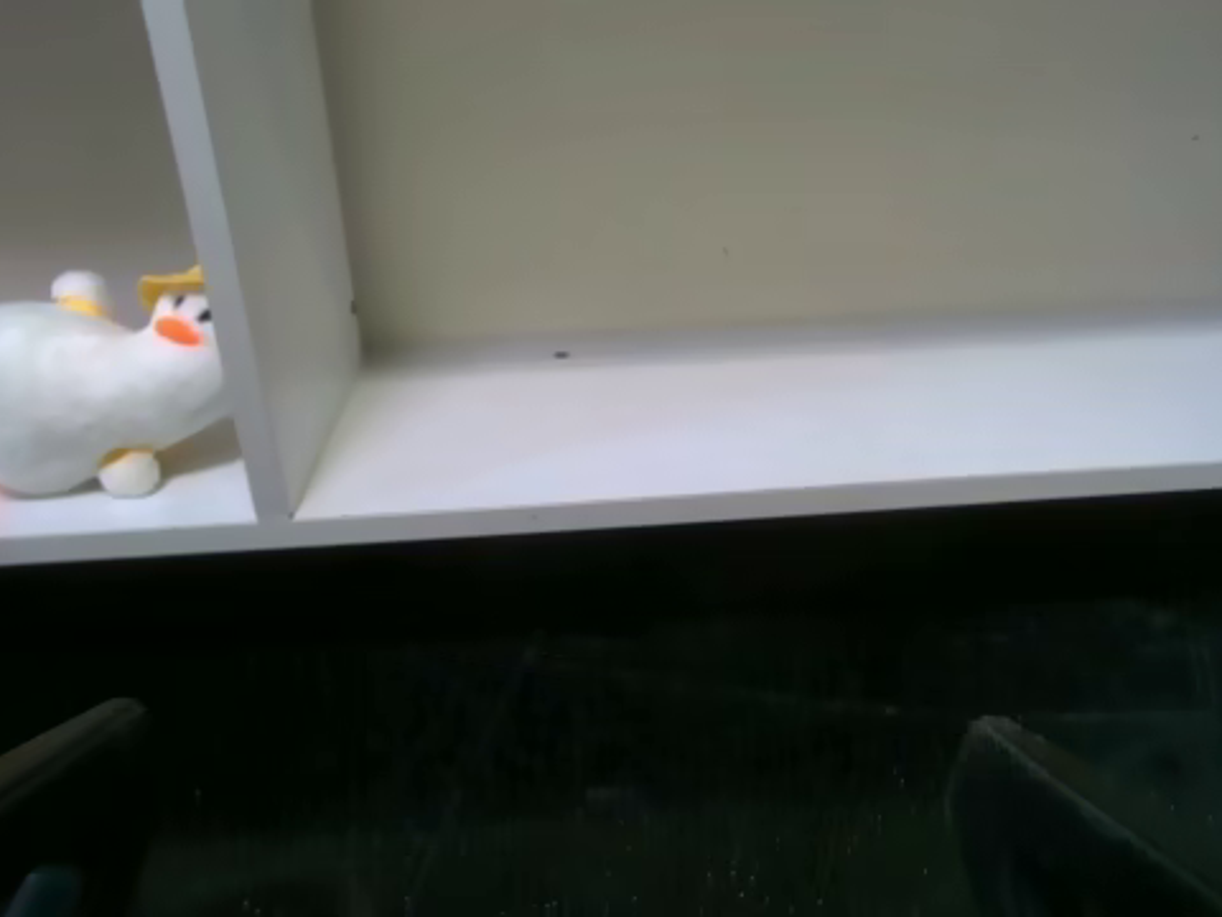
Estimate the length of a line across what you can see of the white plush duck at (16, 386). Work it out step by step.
True size: about 7.5 cm
Opposite edges: (11, 303), (24, 491)
Size in the image = sqrt((24 - 11)^2 + (491 - 303)^2) = 188 px
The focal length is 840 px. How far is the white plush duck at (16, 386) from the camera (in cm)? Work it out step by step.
Depth = focal length * true size / size in the image = 840 * 7.5 / 188 = 33.5 cm
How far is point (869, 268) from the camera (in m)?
0.476
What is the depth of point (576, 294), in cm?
47.4
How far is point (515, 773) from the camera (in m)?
0.317
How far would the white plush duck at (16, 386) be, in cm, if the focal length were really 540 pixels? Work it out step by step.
Depth = focal length * true size / size in the image = 540 * 7.5 / 188 = 21.5 cm
